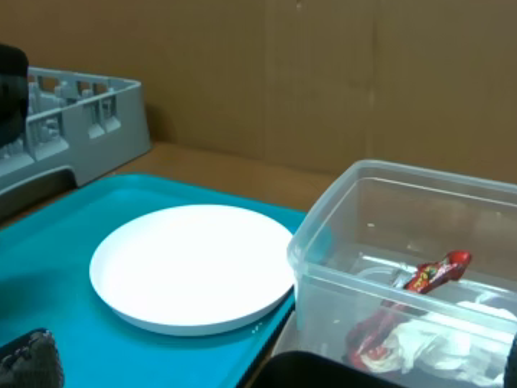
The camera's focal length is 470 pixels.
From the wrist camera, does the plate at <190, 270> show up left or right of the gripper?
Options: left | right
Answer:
left
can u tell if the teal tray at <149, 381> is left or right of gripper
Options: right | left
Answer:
left
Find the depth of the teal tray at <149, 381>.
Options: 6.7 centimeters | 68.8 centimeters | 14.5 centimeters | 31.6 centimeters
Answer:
31.6 centimeters
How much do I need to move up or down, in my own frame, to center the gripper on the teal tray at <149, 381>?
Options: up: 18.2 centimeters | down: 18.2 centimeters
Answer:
down: 18.2 centimeters
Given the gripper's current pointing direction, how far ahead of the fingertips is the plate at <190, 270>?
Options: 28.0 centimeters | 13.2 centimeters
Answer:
28.0 centimeters
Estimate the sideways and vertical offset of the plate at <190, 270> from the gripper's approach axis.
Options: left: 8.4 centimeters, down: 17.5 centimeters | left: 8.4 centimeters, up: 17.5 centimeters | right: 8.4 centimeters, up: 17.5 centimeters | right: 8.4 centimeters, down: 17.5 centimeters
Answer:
left: 8.4 centimeters, down: 17.5 centimeters
